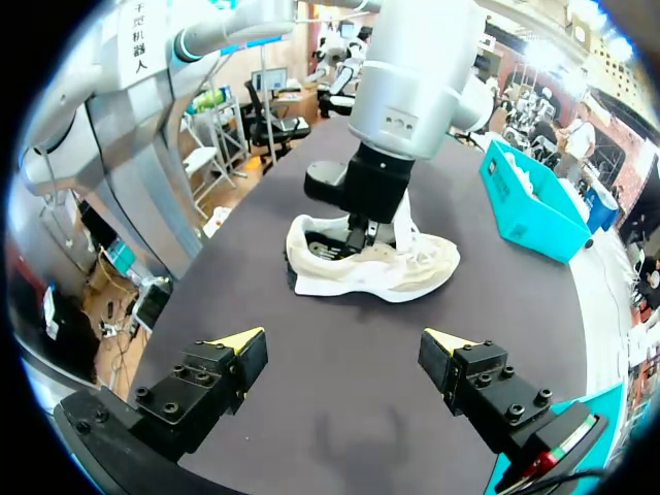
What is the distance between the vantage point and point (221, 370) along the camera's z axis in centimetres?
6.1

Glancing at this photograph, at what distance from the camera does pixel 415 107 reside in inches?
5.47

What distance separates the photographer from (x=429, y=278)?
1.037 ft

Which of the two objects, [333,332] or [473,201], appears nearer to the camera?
[333,332]

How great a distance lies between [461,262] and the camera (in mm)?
395

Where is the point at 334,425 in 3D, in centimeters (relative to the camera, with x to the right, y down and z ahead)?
(-1.3, 23.0, 22.5)

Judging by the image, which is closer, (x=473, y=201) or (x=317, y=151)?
(x=473, y=201)

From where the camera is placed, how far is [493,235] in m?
0.449

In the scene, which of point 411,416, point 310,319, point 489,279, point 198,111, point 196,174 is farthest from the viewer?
point 196,174

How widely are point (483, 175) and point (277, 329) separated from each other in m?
0.762

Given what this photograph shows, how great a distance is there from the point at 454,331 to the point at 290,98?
2889 mm

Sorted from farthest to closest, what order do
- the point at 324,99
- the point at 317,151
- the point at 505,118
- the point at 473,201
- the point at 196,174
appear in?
the point at 505,118
the point at 324,99
the point at 196,174
the point at 317,151
the point at 473,201

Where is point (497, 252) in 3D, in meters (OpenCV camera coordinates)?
(0.359, -0.004, 0.418)

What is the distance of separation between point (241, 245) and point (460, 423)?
49.8 cm

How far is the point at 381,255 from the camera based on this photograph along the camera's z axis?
279 mm

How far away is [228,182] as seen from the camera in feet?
5.817

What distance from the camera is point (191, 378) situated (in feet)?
0.178

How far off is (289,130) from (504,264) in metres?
1.727

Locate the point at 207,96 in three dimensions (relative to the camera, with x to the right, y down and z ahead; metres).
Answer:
(-1.176, -1.356, 1.221)

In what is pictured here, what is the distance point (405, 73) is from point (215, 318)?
0.405 m

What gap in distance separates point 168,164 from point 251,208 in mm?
388

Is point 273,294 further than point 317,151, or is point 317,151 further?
point 317,151

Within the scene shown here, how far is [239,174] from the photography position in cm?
181.9
